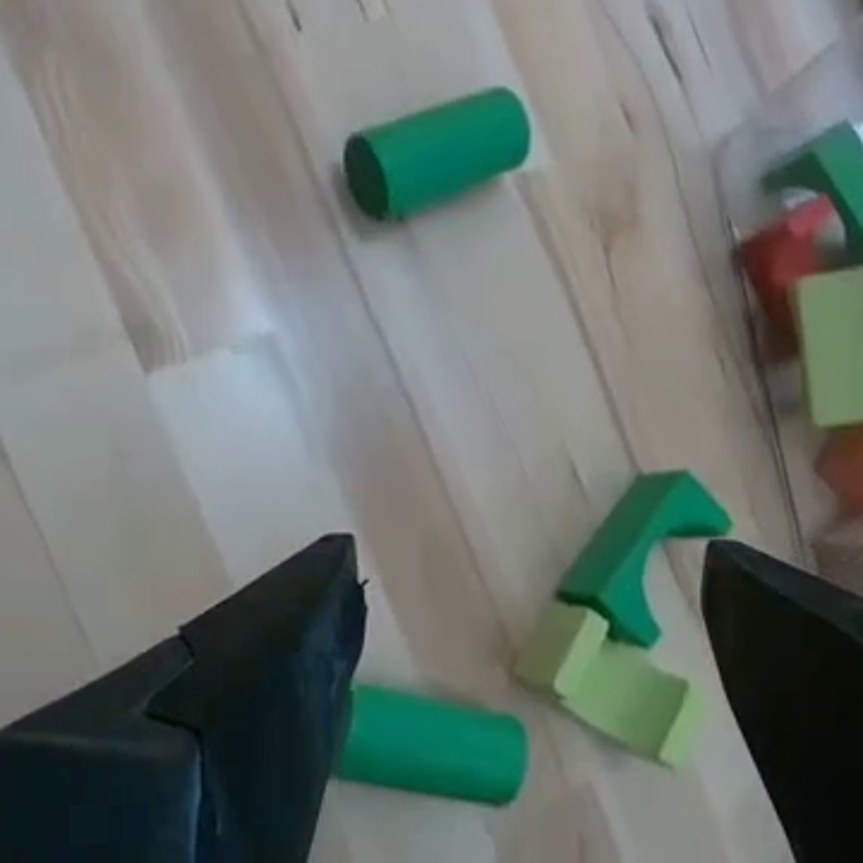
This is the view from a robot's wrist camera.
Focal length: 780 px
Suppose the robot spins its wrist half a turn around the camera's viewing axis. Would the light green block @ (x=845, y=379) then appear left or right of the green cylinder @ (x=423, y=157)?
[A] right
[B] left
B
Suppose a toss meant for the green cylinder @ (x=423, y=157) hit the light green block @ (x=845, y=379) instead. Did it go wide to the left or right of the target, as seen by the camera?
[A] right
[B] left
A
